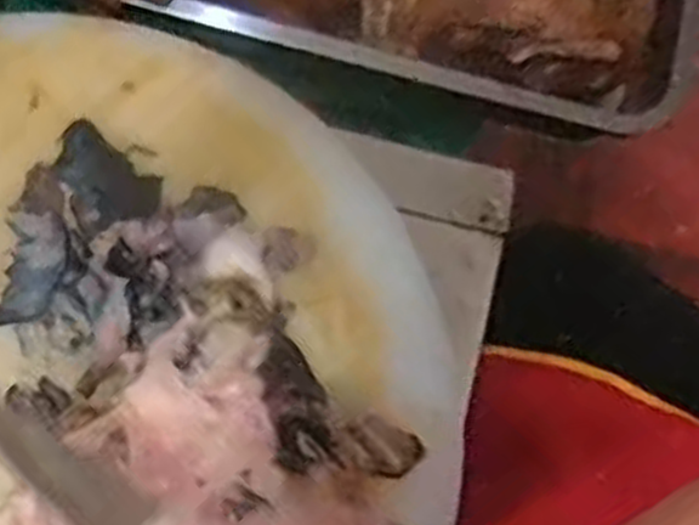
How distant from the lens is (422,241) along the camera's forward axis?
58.5 cm

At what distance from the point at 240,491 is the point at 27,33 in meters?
0.302

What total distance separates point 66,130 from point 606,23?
1.028 ft

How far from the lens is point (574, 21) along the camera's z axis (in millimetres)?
620

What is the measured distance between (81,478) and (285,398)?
4.85 inches

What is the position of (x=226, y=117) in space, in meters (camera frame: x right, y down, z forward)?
(-0.072, -0.081, 0.555)

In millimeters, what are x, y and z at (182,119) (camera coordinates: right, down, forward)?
(-95, -80, 550)

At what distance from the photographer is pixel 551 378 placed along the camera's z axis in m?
0.643

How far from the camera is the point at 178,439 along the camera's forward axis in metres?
0.406

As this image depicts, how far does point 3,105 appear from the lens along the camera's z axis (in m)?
0.526

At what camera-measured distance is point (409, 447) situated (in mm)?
521

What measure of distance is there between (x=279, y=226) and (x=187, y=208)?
0.170ft

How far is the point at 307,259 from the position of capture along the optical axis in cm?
55.0

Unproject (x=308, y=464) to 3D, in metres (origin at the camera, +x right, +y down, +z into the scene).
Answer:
(-0.018, 0.086, 0.416)

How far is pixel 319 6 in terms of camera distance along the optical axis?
624 mm

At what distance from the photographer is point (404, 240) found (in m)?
0.571
